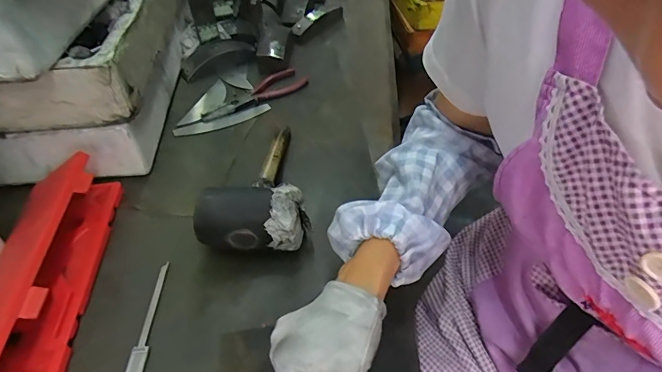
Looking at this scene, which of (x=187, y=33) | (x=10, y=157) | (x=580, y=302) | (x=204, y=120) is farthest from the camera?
(x=187, y=33)

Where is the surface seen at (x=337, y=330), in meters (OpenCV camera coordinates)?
(0.004, 0.100, 0.282)

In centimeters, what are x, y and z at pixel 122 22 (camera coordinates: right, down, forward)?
(-25.9, -20.3, 50.4)

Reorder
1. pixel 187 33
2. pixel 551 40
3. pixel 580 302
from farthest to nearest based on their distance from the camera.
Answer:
pixel 187 33 → pixel 580 302 → pixel 551 40

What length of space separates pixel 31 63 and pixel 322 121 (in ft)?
1.284

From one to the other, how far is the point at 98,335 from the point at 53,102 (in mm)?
263

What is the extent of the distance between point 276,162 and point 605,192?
0.403m

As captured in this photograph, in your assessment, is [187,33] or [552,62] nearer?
[552,62]

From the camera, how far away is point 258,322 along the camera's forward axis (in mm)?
417

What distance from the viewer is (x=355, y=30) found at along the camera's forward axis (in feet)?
3.002

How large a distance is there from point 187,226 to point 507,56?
40.0 centimetres

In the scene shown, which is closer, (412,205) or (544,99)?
(544,99)

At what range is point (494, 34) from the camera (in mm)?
275

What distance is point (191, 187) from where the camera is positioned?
0.549 meters

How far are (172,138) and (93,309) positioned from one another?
11.15 inches

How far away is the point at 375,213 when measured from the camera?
0.339 meters

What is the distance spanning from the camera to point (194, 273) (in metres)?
0.460

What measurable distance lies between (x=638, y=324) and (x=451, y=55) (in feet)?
0.778

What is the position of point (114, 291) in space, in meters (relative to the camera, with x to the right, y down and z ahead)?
(-0.234, 0.114, 0.439)

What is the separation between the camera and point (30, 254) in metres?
0.409

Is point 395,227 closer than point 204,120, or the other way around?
point 395,227

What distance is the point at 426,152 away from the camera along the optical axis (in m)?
0.388

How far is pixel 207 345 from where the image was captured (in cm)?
40.1
